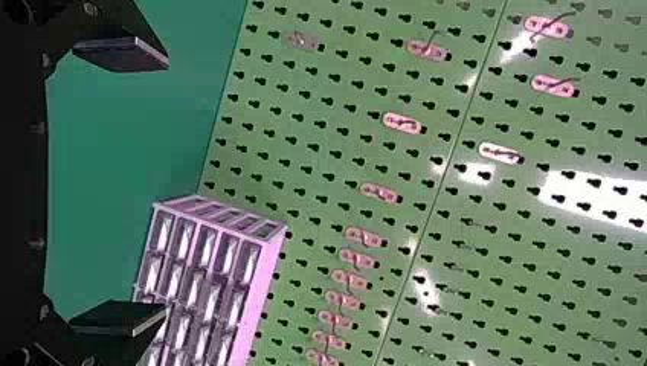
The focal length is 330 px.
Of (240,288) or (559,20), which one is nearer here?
(240,288)

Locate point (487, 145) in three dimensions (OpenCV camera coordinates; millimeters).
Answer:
(327, -79, 651)

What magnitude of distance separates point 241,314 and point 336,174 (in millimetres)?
326

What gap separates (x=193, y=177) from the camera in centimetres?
70.1

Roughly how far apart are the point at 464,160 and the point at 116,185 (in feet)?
2.021

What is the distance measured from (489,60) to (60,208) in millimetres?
736

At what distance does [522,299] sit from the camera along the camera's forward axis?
2.212 feet

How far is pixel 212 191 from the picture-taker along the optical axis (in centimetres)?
73.1

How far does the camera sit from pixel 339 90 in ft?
2.219

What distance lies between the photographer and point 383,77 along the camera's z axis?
0.663 meters

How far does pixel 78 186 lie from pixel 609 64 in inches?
35.32

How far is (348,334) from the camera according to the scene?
728 mm

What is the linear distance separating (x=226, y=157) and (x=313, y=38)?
311 millimetres

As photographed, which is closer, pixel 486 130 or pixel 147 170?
pixel 147 170

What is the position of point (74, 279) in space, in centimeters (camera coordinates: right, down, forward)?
(-35.0, 13.3, 45.9)

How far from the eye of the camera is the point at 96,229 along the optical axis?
47.1 centimetres

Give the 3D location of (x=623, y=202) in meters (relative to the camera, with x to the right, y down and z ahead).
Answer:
(0.582, 0.033, 0.632)

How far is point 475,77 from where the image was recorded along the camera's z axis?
64.1cm

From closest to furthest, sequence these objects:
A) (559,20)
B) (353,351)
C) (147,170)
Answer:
(147,170) → (559,20) → (353,351)

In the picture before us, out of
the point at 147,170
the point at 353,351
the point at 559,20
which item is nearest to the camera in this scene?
the point at 147,170

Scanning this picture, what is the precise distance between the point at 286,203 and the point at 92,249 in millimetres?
355

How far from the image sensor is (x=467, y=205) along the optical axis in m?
0.668
